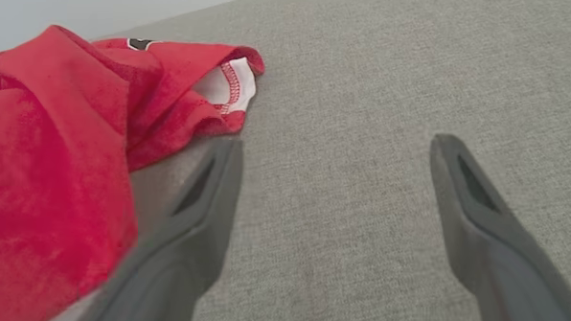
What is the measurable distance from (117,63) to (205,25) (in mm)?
169

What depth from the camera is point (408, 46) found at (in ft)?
0.91

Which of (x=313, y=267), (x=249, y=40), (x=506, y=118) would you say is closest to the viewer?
(x=313, y=267)

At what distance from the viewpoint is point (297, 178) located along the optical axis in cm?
22.3

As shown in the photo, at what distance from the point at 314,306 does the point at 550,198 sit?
0.10 metres

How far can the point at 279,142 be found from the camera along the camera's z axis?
0.800ft

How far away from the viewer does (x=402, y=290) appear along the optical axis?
0.17 meters

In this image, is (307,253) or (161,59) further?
(161,59)

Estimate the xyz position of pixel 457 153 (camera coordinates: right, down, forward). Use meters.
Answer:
(0.037, -0.001, 0.098)

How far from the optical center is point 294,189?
219 mm

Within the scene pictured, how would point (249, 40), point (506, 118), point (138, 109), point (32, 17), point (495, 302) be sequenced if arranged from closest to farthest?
point (495, 302)
point (506, 118)
point (138, 109)
point (249, 40)
point (32, 17)

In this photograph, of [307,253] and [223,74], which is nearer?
[307,253]

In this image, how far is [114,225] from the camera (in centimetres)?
18.5

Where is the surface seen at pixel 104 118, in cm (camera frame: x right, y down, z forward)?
(-7.4, -1.8, 20.7)

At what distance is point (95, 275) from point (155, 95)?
0.359ft

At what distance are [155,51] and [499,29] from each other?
204 millimetres

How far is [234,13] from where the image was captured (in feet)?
1.30

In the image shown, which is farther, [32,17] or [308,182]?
[32,17]

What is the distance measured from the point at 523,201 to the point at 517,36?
0.410 feet

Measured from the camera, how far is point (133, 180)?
256mm

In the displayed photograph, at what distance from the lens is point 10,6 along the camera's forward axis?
1.958ft

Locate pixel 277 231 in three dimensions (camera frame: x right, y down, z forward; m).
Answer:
(-0.003, 0.030, 0.206)
